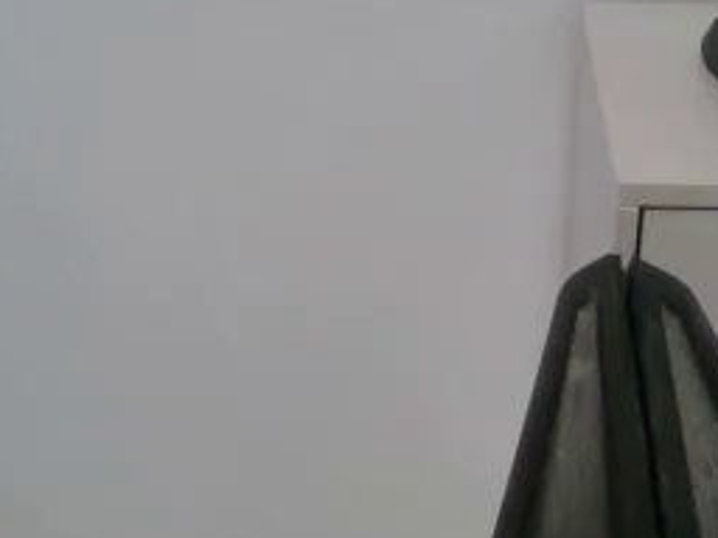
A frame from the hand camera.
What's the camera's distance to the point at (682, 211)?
roughly 319mm
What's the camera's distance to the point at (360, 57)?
roughly 601mm
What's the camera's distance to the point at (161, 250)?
roughly 689mm
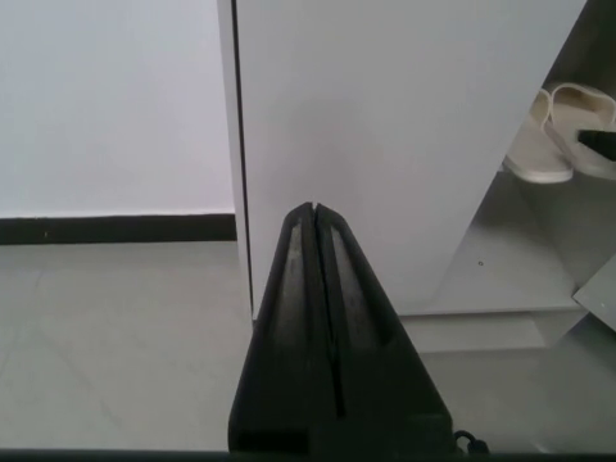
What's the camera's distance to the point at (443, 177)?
roughly 379mm
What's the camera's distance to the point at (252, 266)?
roughly 439mm
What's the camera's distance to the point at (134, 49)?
roughly 511mm
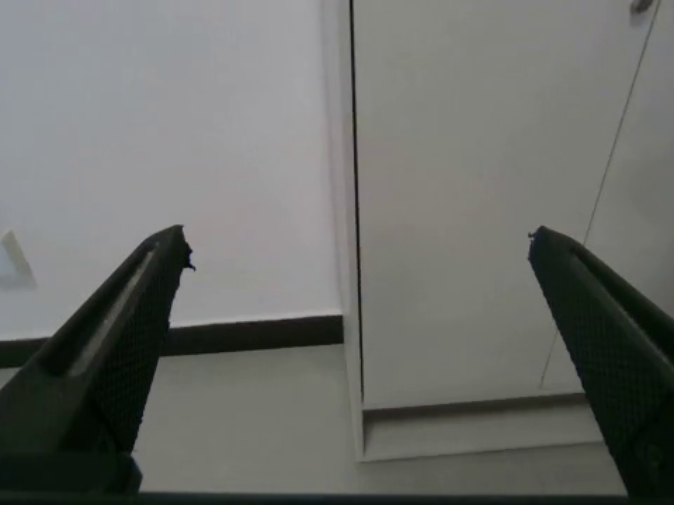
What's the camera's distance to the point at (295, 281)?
roughly 775mm
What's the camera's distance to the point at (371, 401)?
roughly 583mm
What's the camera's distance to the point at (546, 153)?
roughly 414mm
